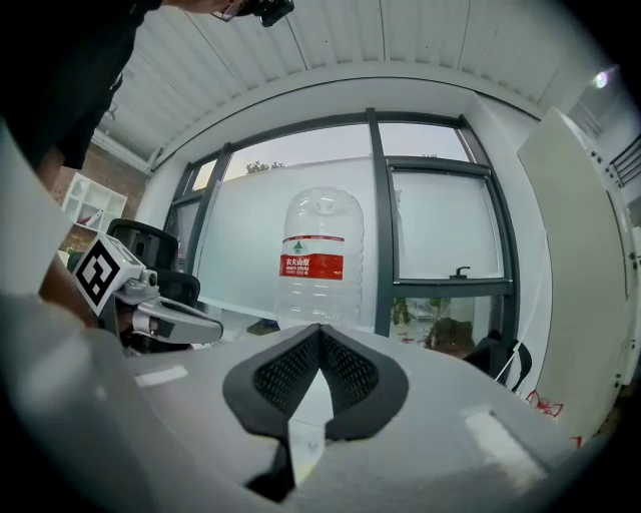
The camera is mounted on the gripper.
Input: The spot at (378, 244) from the spot at (311, 157), distance (mm)? Reply in plain English.
Output: Estimated: 906 mm.
Input: Say the depth of the spot at (335, 259). (Unit: mm) Reply in plain English.
Output: It's roughly 332 mm from the lens.
Input: How much distance separates the camera from the spot at (378, 244) (mm)? Reply in plain English.
Output: Depth: 802 mm.
Input: Between the spot at (327, 182) and the spot at (266, 242), how far is it (mm)? Reply in plain English.
Output: Roughly 618 mm.
Input: How far does the camera sit from the spot at (237, 299) (mm)? Reply in plain English.
Output: About 1063 mm from the camera.
Input: How far apart are the spot at (432, 343) and the spot at (335, 259) in real space, point to point (mm)? Reply in plain English.
Output: They're about 959 mm apart.
